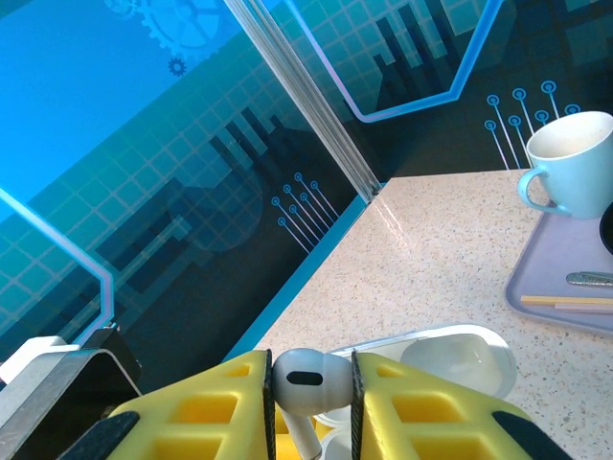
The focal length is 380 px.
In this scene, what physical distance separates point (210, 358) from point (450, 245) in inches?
18.59

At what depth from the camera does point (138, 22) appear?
603 mm

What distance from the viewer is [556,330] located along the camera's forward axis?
1.231ft

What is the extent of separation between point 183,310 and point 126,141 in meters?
0.303

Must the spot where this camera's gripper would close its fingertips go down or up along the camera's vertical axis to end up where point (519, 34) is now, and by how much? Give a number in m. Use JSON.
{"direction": "up", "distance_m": 0.279}

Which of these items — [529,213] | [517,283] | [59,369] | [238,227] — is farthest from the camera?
[238,227]

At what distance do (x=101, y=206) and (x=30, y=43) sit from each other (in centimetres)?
24.5

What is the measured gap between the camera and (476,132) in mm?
595

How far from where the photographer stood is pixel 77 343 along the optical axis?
578 mm

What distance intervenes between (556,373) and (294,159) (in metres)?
0.577

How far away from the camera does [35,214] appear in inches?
21.31

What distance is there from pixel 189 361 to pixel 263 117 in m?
0.481

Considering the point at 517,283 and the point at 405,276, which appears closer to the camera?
the point at 517,283

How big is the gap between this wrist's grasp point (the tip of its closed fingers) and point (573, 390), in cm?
34.8

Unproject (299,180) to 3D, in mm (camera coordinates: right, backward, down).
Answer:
(-18, -787, -111)

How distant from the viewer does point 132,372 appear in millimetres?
130

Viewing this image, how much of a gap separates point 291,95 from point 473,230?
17.39 inches

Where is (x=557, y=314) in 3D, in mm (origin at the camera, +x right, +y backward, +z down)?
(257, -381, 83)

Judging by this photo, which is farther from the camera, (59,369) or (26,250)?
(26,250)

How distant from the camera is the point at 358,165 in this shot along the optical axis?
83.6cm

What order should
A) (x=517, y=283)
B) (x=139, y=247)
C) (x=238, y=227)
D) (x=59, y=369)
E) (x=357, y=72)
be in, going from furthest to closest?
(x=238, y=227), (x=357, y=72), (x=139, y=247), (x=517, y=283), (x=59, y=369)

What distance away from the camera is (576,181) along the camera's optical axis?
1.332 ft

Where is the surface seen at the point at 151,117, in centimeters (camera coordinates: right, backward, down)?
(-26.0, -62.2, -19.4)

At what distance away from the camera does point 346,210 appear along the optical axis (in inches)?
33.70

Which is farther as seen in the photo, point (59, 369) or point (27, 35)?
point (27, 35)

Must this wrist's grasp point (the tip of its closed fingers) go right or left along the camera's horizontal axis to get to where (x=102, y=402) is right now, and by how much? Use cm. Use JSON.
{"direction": "left", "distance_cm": 6.2}

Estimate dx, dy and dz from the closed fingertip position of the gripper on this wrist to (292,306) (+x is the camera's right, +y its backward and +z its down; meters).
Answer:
(-0.029, -0.593, 0.097)
